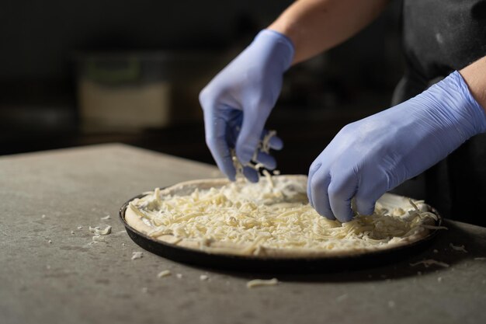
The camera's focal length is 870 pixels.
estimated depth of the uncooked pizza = 961 mm
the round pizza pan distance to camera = 835 mm
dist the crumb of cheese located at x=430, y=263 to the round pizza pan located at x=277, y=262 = 162 mm
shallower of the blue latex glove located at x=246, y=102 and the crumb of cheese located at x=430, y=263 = The crumb of cheese
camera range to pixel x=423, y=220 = 944 mm
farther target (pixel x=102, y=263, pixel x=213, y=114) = Pixel x=213, y=114
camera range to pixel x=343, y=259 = 840 mm
